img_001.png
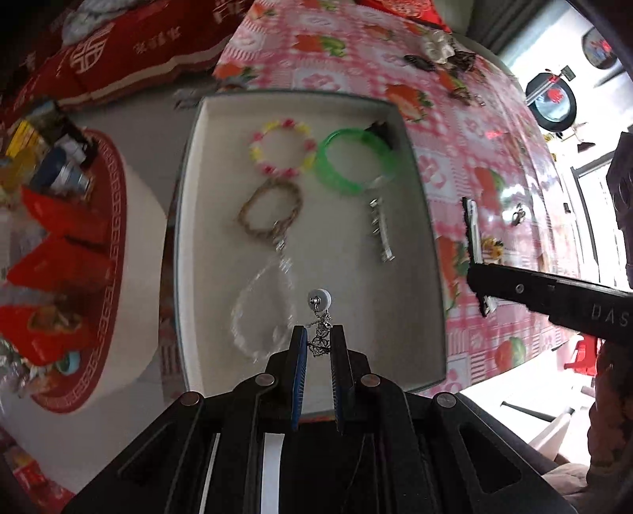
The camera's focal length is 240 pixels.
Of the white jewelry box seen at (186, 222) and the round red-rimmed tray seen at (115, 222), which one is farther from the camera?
The round red-rimmed tray is more distant.
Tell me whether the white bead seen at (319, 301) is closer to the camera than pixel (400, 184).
Yes
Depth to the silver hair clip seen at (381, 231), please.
About 21.3 centimeters from the camera.
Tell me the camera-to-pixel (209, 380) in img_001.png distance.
17.3 centimeters or so.
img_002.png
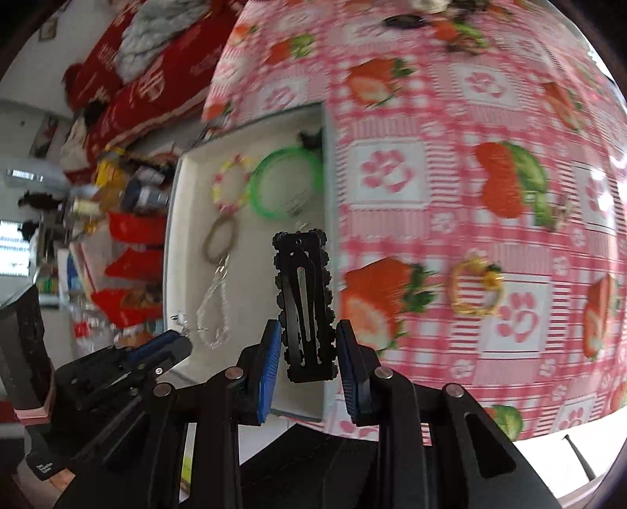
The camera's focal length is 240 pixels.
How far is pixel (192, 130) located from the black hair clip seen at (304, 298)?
Close to 139.7 centimeters.
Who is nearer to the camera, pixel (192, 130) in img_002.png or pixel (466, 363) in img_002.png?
Pixel (466, 363) in img_002.png, by the look of it.
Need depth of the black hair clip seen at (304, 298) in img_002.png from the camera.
Around 12.3 centimeters.
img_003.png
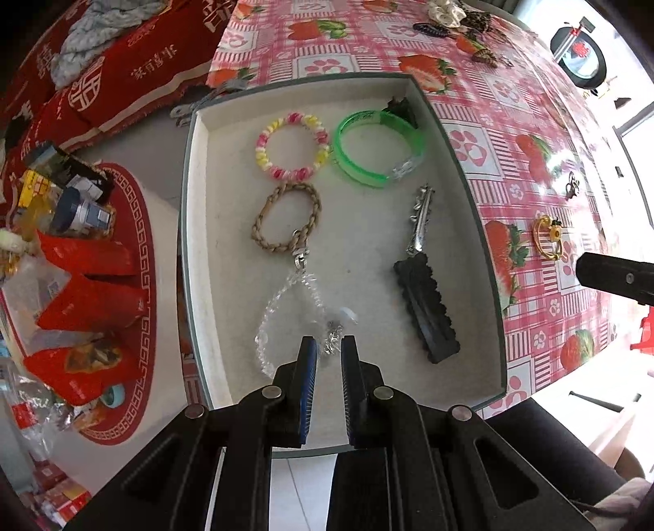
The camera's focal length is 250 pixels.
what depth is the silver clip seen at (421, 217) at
17.8 centimeters.
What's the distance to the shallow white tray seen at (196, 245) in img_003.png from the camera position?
About 16.9 centimeters.
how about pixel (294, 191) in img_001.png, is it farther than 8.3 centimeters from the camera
Yes
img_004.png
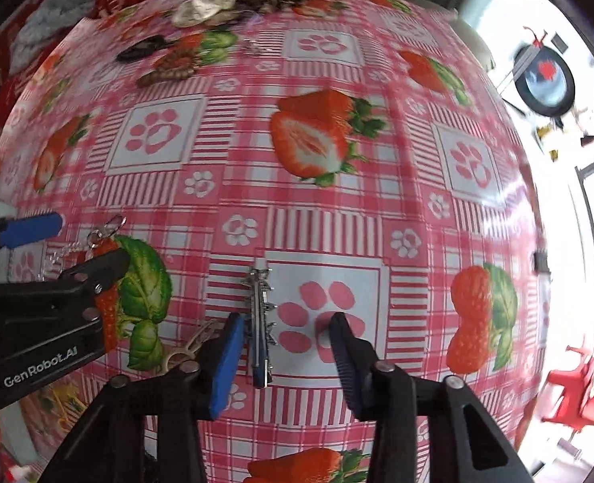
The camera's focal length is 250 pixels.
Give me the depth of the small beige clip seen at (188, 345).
Its depth is about 11.3 centimeters.
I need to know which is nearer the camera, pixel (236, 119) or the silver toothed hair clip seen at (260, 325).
the silver toothed hair clip seen at (260, 325)
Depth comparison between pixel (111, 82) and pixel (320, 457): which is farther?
Probably pixel (111, 82).
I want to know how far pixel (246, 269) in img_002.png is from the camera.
About 24.3 centimeters from the camera.
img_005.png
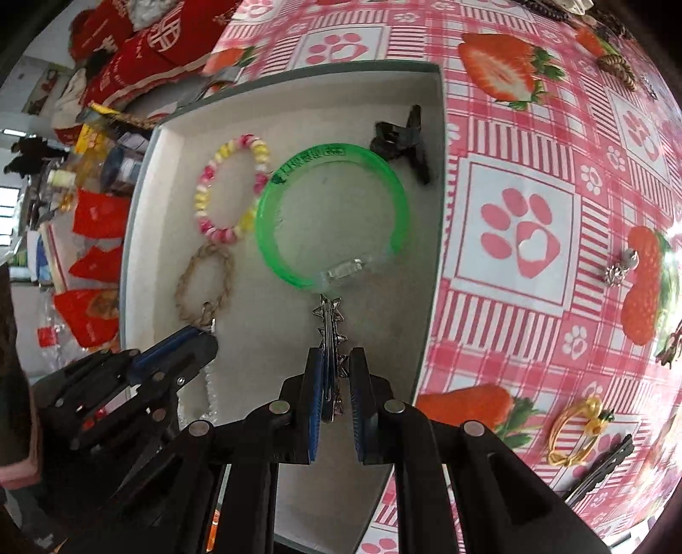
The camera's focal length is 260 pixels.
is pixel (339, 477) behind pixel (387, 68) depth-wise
Yes
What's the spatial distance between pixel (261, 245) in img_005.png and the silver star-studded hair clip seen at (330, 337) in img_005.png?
About 5.9 centimeters, straight-line.
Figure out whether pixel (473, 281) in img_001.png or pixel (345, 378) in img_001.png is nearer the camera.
Looks like pixel (345, 378) in img_001.png.
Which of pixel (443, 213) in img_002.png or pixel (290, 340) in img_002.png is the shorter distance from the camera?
Pretty sure it's pixel (290, 340) in img_002.png.
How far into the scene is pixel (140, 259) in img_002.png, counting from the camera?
The camera is 43.8 centimeters from pixel (140, 259) in img_002.png.
